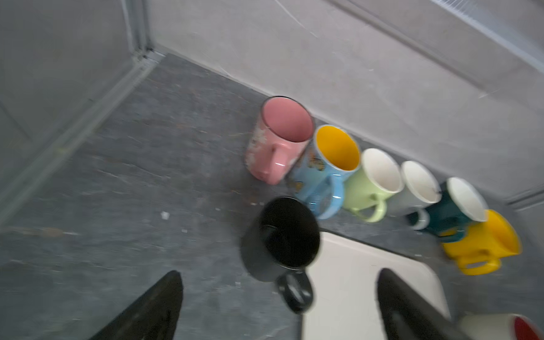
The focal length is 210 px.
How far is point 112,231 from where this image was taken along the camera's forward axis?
269mm

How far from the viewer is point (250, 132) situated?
1.400ft

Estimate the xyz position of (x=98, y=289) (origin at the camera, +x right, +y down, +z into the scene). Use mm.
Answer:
(-190, 122, 238)

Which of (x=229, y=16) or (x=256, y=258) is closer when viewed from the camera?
(x=256, y=258)

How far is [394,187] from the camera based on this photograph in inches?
13.61

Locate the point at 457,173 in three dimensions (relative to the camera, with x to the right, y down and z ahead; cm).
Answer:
(59.0, 1.0, 63.3)

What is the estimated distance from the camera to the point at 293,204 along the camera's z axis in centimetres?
27.1

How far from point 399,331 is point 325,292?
260 mm

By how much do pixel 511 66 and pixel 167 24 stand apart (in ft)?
2.385

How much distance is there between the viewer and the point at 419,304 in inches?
2.72

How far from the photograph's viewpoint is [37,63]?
0.304 meters

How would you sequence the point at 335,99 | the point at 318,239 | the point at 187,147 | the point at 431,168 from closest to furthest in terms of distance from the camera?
the point at 318,239, the point at 187,147, the point at 335,99, the point at 431,168

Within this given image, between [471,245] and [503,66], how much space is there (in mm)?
344

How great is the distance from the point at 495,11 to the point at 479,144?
334mm

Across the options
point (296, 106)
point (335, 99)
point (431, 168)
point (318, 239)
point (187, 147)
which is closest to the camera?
point (318, 239)

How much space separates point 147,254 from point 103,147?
166mm

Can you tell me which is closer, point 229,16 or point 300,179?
point 300,179

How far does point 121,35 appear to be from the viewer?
0.437 m

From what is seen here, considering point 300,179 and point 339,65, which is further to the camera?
point 339,65

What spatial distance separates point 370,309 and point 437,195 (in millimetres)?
221

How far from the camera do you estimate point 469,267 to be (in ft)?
1.261

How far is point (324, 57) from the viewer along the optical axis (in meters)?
0.448

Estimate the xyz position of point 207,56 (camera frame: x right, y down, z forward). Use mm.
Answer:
(-152, -253, 495)
